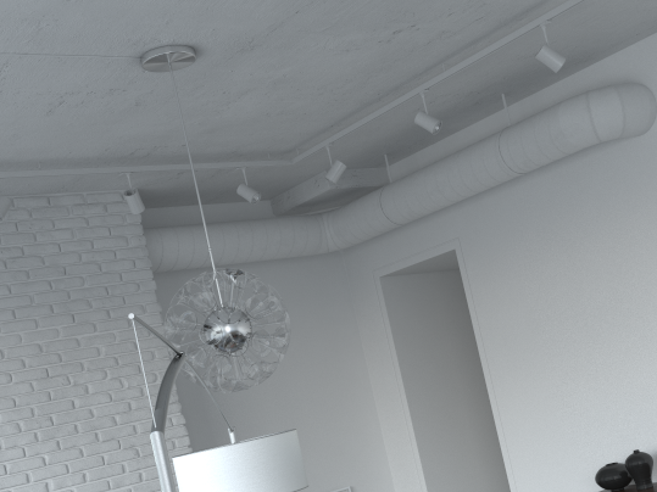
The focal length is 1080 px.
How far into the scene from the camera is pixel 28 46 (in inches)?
182

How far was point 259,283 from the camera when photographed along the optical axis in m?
4.97

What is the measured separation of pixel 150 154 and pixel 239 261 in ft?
5.03

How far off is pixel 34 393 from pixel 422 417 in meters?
3.13

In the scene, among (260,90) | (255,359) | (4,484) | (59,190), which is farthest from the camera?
(59,190)

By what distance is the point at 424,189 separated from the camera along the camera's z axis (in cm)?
737

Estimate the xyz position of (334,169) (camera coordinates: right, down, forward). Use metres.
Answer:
(0.04, -0.48, 6.91)

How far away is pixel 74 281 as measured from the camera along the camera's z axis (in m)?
6.99

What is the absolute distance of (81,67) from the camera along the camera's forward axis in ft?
16.4

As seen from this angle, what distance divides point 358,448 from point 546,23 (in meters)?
4.28

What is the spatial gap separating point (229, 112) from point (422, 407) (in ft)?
11.1

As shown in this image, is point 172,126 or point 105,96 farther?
point 172,126

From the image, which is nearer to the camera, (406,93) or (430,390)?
(406,93)

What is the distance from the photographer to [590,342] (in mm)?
6841

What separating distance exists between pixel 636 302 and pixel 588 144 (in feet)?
3.37

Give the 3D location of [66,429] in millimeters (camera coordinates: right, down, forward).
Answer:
(-1593, 1124, 6711)

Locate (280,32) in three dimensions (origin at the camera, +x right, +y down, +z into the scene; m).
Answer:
(-0.21, -0.97, 5.04)

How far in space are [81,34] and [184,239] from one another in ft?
10.2

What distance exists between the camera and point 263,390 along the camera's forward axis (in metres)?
8.22

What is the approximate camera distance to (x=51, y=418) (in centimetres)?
669

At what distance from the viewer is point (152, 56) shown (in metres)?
4.93

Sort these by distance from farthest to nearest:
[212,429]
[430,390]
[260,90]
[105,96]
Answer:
[430,390] → [212,429] → [260,90] → [105,96]
